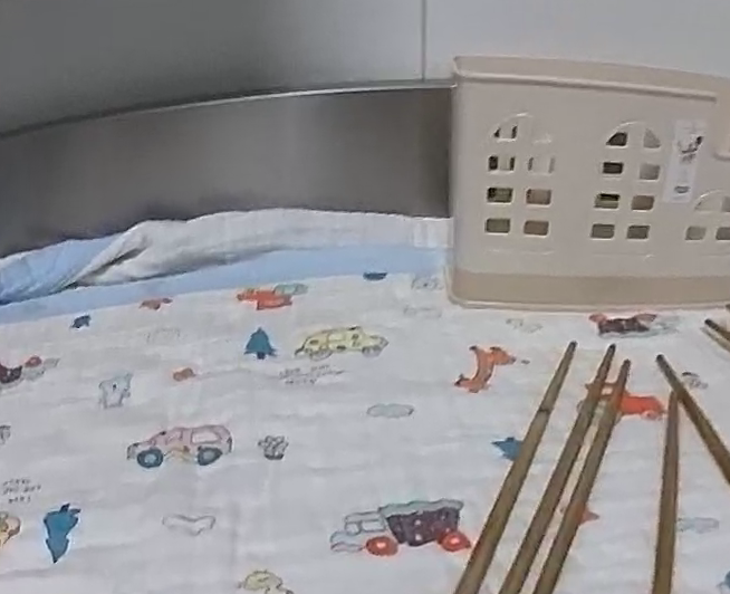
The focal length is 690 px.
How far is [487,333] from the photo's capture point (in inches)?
15.23

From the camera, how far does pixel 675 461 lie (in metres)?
0.282

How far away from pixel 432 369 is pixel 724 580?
184mm

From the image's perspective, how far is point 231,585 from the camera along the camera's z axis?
0.241 meters

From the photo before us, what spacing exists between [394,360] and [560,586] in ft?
0.539

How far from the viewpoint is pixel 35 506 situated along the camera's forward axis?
282 mm

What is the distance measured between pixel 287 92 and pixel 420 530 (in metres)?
0.318

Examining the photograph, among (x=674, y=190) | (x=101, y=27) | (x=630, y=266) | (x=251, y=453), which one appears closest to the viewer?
(x=251, y=453)

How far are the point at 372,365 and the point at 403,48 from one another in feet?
0.802

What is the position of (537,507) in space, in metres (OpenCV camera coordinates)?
(0.071, 0.086, 0.268)

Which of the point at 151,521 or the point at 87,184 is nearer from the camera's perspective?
the point at 151,521

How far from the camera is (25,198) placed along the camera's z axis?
18.54 inches

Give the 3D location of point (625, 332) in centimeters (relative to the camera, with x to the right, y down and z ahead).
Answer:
(15.1, 1.8, 38.1)

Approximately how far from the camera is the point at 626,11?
46.5 centimetres

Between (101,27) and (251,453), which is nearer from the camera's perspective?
(251,453)

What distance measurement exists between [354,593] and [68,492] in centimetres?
14.6

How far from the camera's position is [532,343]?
37.7 cm

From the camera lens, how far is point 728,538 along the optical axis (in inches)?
9.56

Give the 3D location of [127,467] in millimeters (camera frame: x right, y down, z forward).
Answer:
(-113, 76, 302)

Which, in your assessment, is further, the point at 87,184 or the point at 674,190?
the point at 87,184

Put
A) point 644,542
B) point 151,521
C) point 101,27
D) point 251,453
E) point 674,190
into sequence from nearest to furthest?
point 644,542 < point 151,521 < point 251,453 < point 674,190 < point 101,27

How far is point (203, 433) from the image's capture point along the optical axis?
322mm

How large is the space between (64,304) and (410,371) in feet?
0.839
